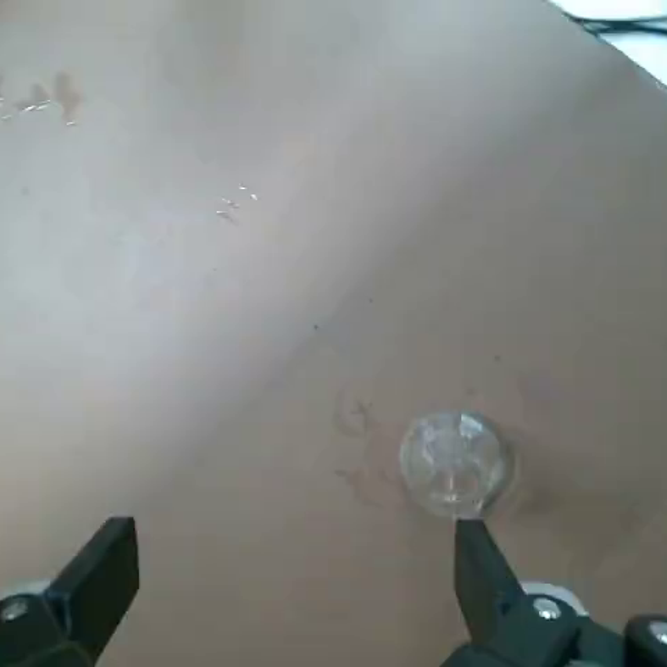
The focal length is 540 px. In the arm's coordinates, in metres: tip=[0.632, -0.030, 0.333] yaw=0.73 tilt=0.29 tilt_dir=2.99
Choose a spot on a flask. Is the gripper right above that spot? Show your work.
Flask: pixel (456, 464)
Where the gripper would land: (390, 434)
Gap right in the image ≈ 0.056 m
Gap up in the image ≈ -0.025 m
Image right, in the arm's axes = (cos(yaw), sin(yaw)) = (cos(0.73), sin(0.73)) = (0.745, 0.667)
Image up, in the arm's axes = (-sin(yaw), cos(yaw)) = (-0.667, 0.745)
Move = gap right × image right + gap up × image up = 0.056 × (0.745, 0.667) + (-0.025) × (-0.667, 0.745) = (0.058, 0.019) m
New position = tip + move = (0.632, -0.030) + (0.058, 0.019) = (0.690, -0.011) m
Length of the move = √(0.058² + 0.019²) = 0.061 m
Lined up (within 0.02 m)? 0.061 ≥ 0.02, so no
